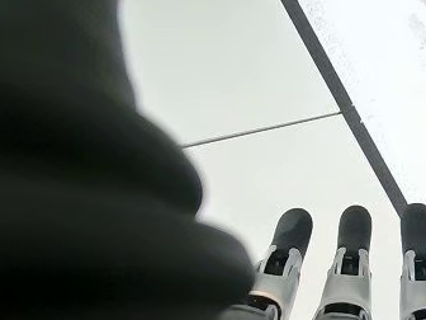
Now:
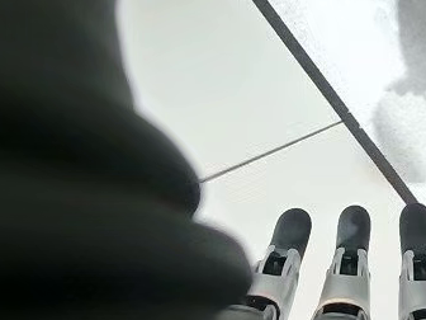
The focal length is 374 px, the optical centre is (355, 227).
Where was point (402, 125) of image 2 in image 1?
[403, 125]
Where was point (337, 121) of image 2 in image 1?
[336, 111]
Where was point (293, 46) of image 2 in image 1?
[306, 31]
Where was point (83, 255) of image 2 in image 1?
on the gripper
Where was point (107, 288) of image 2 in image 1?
on the gripper
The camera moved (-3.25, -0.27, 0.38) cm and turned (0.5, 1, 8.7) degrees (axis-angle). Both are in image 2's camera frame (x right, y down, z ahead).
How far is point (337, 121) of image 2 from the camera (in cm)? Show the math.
Match in image 1: (336, 111)
Lens distortion: small
Without the rotation = (336, 111) rotated by (-0.5, -1, -8.7) degrees = (312, 119)
Parallax in x = 312 - 337 = -25 px
Pixels from centre = 312 - 355 = -43 px
Depth = (focal length × move right - pixels from centre × move ahead) / parallax = (374 × (-3.25) - (-43) × 0.38) / (-25) = (-1215.5 - (-16.34)) / (-25) = -1199.16 / (-25) = 48.0 cm
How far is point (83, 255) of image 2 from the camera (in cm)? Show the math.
Match in image 1: it moves with the camera, so can't triangulate
Depth ≈ 5.0 cm
